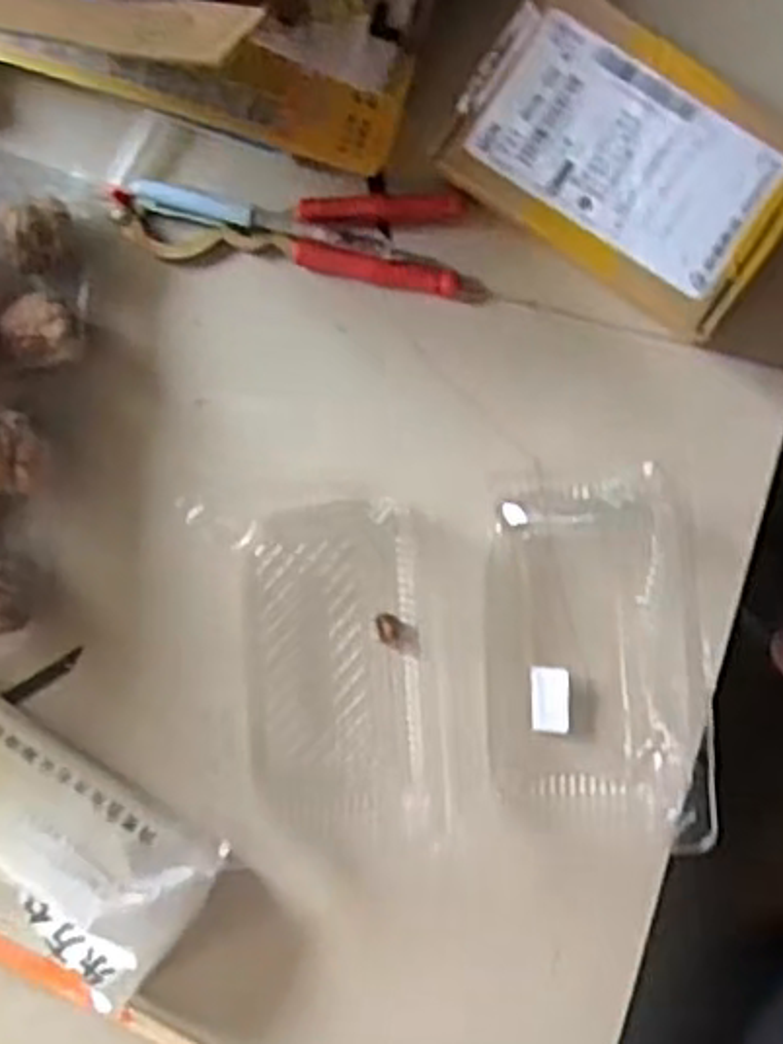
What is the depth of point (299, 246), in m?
0.590
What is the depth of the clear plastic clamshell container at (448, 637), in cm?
59.1
